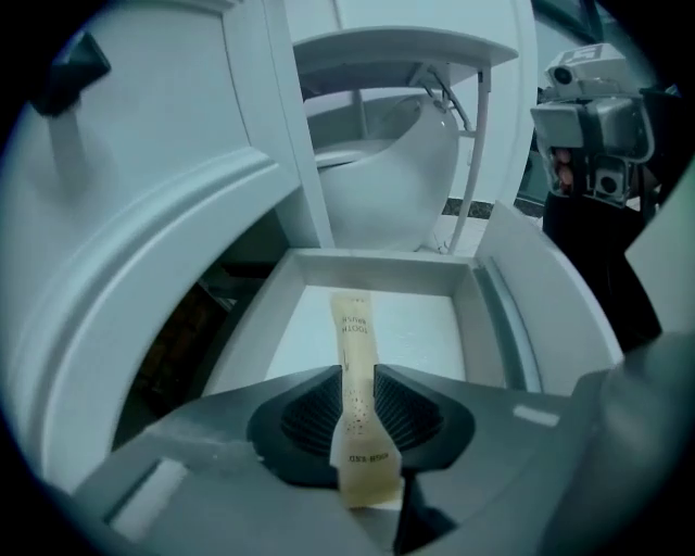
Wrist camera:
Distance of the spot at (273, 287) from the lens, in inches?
6.5 inches, roughly.

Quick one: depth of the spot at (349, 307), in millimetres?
Depth: 201 millimetres.

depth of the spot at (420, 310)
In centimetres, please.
It's 19.3 centimetres away.

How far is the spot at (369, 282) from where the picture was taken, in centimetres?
Around 21.3 centimetres.

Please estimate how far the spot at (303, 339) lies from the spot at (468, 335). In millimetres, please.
~186 millimetres

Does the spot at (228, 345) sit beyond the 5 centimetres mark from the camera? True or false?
true

